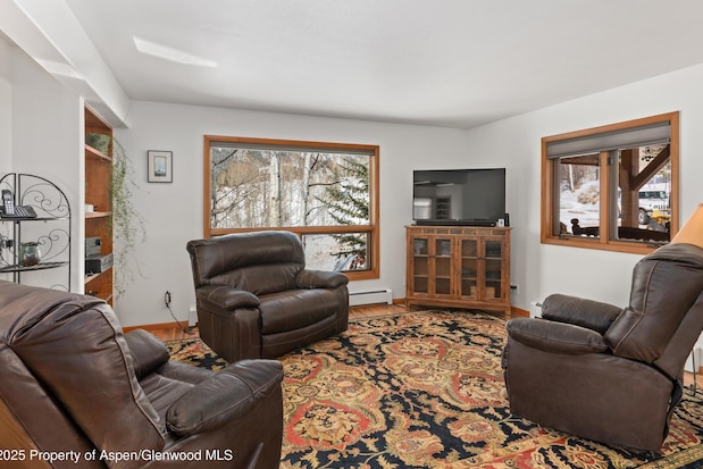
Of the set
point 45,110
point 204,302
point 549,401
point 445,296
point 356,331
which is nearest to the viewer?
point 549,401

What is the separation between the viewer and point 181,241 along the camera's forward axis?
4.37 metres

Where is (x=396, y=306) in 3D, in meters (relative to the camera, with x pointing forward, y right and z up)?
(5.29, 0.61, -0.95)

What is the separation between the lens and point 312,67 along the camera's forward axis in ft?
10.5

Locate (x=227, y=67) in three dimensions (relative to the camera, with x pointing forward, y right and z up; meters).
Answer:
(3.19, -1.00, 1.35)

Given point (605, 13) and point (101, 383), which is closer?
point (101, 383)

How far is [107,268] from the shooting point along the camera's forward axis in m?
3.72

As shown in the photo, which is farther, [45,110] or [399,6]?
[45,110]

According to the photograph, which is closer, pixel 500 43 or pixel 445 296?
pixel 500 43

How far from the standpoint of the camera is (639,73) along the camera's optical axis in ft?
11.0

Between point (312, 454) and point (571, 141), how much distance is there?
3.96 metres

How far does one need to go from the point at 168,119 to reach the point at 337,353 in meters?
3.06

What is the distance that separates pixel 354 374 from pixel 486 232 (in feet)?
8.37

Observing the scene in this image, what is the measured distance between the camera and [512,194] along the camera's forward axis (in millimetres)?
4990

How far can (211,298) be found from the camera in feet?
10.7

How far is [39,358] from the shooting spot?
91 centimetres

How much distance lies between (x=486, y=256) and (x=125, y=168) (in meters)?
4.13

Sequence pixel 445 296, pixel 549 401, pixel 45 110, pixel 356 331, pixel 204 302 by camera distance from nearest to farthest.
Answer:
1. pixel 549 401
2. pixel 45 110
3. pixel 204 302
4. pixel 356 331
5. pixel 445 296

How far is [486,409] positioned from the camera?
251cm

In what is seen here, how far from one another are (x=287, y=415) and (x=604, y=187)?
144 inches

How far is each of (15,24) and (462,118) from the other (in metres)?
4.41

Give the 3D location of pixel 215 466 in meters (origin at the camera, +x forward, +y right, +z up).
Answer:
(1.29, -0.45, -0.76)

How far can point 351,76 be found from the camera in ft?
11.2
